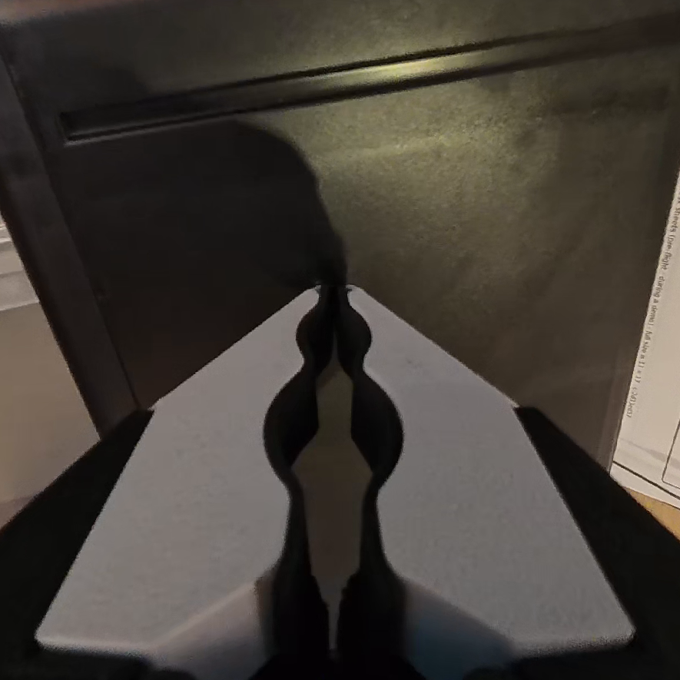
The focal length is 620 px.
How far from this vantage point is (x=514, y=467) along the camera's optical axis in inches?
3.34

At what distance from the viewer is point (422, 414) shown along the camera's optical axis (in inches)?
3.72

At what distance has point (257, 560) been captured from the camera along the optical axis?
0.234ft

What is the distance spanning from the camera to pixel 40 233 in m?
0.129

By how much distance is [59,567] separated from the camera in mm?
71

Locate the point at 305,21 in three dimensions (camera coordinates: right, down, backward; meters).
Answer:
(-0.007, -0.061, -0.120)

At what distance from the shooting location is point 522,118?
14.0 centimetres

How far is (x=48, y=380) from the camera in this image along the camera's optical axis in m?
0.392

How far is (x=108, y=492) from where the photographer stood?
0.264 feet

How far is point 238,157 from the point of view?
5.12 inches
